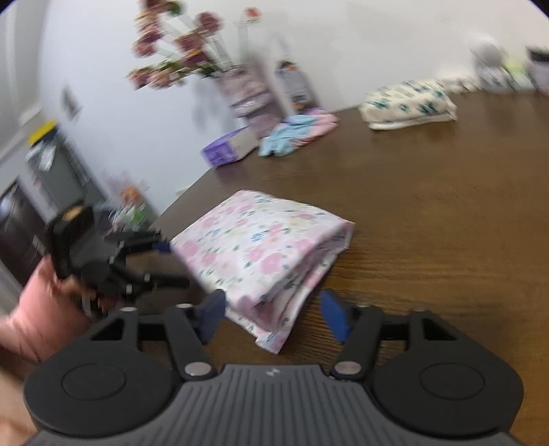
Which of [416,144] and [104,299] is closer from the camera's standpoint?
[104,299]

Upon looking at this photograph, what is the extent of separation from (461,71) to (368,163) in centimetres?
44.2

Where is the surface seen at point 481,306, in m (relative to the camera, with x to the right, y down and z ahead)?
(0.145, 0.052, 0.130)

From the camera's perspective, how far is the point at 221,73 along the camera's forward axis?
652mm

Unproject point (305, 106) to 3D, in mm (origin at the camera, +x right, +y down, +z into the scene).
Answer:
(89, -357, 665)

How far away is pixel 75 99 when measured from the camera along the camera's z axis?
1.44 m

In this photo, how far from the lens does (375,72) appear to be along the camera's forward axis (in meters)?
0.55

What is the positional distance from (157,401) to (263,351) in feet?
0.56

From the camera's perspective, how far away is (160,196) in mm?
1714

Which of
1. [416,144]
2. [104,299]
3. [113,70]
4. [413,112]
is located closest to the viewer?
[104,299]

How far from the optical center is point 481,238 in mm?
167

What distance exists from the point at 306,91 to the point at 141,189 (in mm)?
1645

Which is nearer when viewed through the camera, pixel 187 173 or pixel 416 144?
pixel 416 144

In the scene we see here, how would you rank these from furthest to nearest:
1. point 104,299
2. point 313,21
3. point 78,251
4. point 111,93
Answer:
point 111,93 → point 313,21 → point 104,299 → point 78,251

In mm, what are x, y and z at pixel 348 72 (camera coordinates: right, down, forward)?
(204, -441, 589)

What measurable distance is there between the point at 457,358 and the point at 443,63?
0.70 m

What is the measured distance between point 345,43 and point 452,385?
74.1 cm

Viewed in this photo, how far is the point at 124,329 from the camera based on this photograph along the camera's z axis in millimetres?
69

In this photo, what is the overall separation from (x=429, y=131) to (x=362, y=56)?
0.36 metres

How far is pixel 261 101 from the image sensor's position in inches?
27.32

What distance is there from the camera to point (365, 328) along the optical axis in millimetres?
76

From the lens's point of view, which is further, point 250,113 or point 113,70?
point 113,70

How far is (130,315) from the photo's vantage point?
3.02 inches
